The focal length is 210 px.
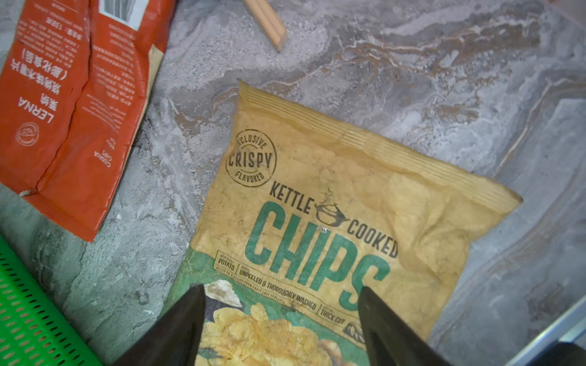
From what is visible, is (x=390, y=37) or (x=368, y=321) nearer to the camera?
(x=368, y=321)

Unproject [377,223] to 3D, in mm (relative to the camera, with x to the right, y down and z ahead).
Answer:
(75, 32, 160)

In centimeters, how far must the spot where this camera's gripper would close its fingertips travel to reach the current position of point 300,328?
11.9

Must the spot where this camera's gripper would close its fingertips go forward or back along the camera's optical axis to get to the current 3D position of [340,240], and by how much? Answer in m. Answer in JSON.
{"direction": "forward", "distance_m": 0.072}

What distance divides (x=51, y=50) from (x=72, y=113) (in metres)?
0.069

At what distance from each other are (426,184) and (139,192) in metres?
0.270

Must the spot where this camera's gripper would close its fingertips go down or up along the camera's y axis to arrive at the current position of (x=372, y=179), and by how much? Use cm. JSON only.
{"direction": "up", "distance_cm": 5.1}

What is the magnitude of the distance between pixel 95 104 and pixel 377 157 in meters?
0.285

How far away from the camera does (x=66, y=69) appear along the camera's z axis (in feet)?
0.738

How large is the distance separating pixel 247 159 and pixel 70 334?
0.261m

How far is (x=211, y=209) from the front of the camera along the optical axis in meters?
0.186

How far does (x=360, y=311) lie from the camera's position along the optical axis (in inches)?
3.71

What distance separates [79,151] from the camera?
0.723 feet

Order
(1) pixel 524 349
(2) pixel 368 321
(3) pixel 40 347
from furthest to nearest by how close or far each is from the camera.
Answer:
(3) pixel 40 347 → (1) pixel 524 349 → (2) pixel 368 321

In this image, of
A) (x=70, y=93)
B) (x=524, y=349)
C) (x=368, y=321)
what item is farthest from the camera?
(x=70, y=93)

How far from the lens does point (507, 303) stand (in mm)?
162

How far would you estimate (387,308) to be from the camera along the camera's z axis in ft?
0.246

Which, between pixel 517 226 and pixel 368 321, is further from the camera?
pixel 517 226

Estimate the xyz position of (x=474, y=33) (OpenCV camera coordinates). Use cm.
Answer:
(15.8, -11.2, 16.7)

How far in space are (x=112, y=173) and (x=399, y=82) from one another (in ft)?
0.940

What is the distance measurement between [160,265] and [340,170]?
0.661 feet

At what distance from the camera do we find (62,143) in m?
0.226

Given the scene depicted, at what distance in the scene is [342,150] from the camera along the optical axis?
0.538 feet

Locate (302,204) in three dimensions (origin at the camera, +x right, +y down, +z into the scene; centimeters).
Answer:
(1.7, 1.8, 17.0)

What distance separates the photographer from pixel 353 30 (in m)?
0.183

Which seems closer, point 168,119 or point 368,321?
point 368,321

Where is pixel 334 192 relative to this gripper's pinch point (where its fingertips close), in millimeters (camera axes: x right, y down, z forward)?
(42, -41, 68)
